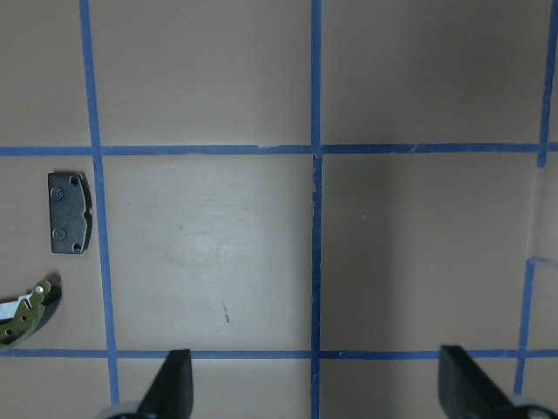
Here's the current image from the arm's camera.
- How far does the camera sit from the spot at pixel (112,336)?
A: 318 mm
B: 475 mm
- B
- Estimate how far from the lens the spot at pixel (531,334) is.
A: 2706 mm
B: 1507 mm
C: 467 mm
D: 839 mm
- C
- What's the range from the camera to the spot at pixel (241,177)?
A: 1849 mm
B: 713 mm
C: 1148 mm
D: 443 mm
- D
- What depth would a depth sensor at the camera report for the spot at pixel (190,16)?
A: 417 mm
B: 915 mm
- A
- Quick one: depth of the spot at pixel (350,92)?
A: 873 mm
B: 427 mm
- B
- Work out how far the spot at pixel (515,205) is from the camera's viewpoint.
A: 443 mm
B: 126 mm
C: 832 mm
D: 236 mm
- A
